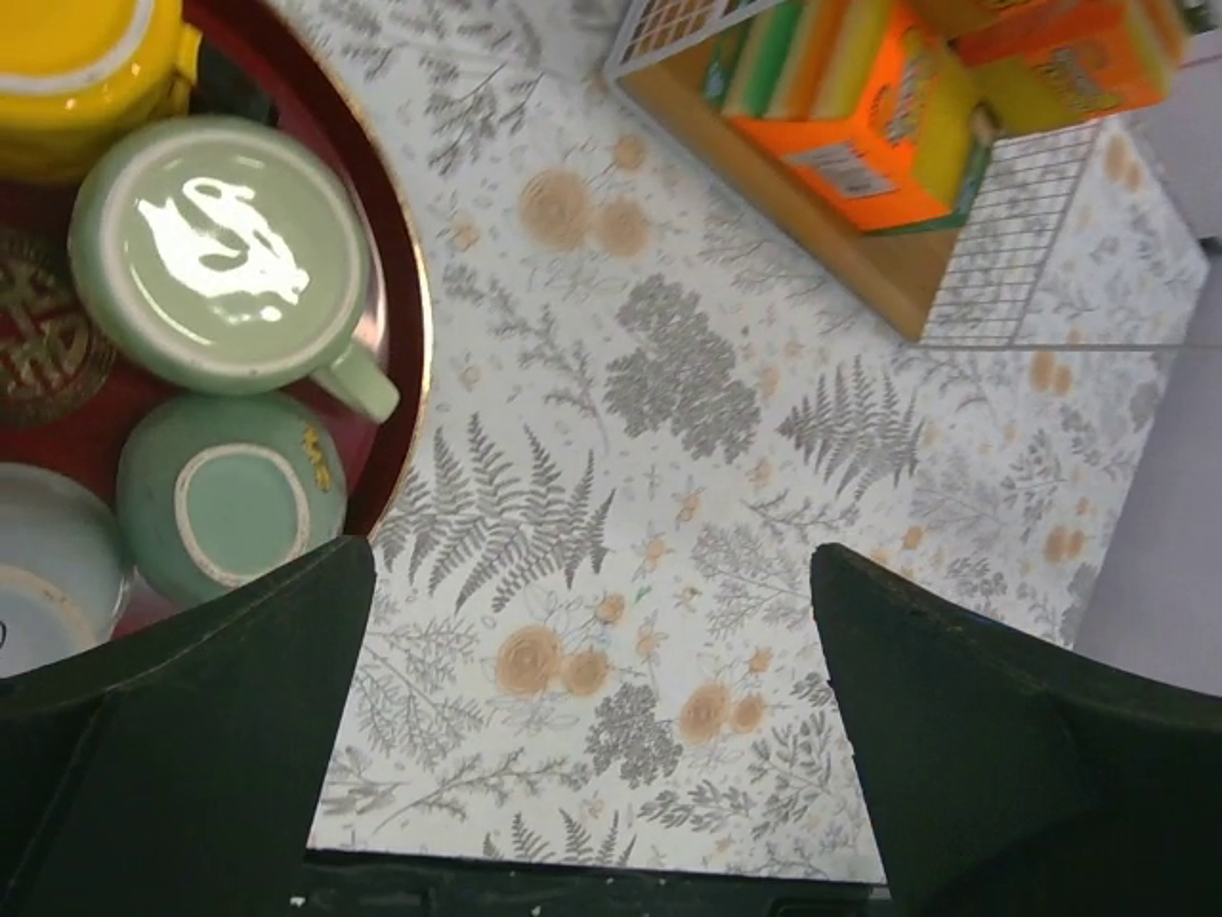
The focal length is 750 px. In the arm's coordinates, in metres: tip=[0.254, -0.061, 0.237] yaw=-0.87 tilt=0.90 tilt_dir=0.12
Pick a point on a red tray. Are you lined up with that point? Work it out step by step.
Red tray: at (79, 444)
Going straight down, the gripper lands at: (329, 447)
Gap right in the image ~ -0.083 m
Gap up in the image ~ 0.004 m
Image right, in the arm's axes = (cos(yaw), sin(yaw)) = (cos(-0.87), sin(-0.87)) = (0.645, -0.764)
Image up, in the arm's axes = (-sin(yaw), cos(yaw)) = (0.764, 0.645)
Move = gap right * image right + gap up * image up = -0.083 * (0.645, -0.764) + 0.004 * (0.764, 0.645) = (-0.050, 0.066) m
New position = tip + move = (0.254, -0.061) + (-0.050, 0.066) = (0.204, 0.005) m
Distance to move = sqrt((-0.050)**2 + 0.066**2) = 0.083 m
Lined up (within 0.02 m)? 0.083 >= 0.02, so no
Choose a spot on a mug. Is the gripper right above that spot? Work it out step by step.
Mug: at (218, 247)
Going straight down, the gripper lands at: (329, 447)
Gap right in the image ~ -0.045 m
Gap up in the image ~ 0.069 m
Image right, in the arm's axes = (cos(yaw), sin(yaw)) = (cos(-0.87), sin(-0.87)) = (0.645, -0.764)
Image up, in the arm's axes = (-sin(yaw), cos(yaw)) = (0.764, 0.645)
Move = gap right * image right + gap up * image up = -0.045 * (0.645, -0.764) + 0.069 * (0.764, 0.645) = (0.024, 0.079) m
New position = tip + move = (0.254, -0.061) + (0.024, 0.079) = (0.278, 0.018) m
Distance to move = sqrt(0.024**2 + 0.079**2) = 0.083 m
Lined up (within 0.02 m)? 0.083 >= 0.02, so no
